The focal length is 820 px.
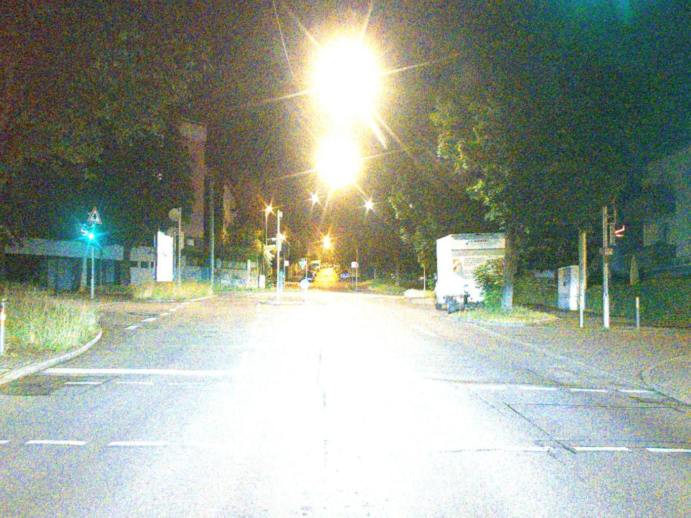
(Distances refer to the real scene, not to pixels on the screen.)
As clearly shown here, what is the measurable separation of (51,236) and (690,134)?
3776 cm

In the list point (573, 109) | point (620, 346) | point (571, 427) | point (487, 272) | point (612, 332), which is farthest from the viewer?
point (487, 272)

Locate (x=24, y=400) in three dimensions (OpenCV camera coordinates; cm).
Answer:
(-389, 163, 991)

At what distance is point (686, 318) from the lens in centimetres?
2716

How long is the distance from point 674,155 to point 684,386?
118 feet

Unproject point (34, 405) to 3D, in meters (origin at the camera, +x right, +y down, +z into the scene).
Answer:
(-3.55, 1.60, 9.33)

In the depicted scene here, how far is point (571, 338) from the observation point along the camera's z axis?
20.1m

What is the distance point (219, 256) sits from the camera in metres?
70.4

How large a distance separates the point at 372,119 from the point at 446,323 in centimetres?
2084

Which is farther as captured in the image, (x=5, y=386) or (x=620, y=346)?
(x=620, y=346)

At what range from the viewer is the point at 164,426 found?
27.0 feet

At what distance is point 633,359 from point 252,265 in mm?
60566

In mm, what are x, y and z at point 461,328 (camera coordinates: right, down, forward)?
(3468, 1972, 24338)

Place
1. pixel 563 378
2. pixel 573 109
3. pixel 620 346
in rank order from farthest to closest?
1. pixel 573 109
2. pixel 620 346
3. pixel 563 378

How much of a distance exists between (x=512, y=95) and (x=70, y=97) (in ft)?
49.4

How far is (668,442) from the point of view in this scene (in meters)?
7.73

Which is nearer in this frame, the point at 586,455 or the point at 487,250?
the point at 586,455

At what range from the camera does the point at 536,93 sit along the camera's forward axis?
24951 millimetres

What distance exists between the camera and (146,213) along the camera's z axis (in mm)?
47985

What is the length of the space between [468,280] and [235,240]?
46832mm

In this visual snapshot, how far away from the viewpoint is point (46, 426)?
8136mm

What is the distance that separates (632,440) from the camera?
7.76m

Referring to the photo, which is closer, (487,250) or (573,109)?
(573,109)
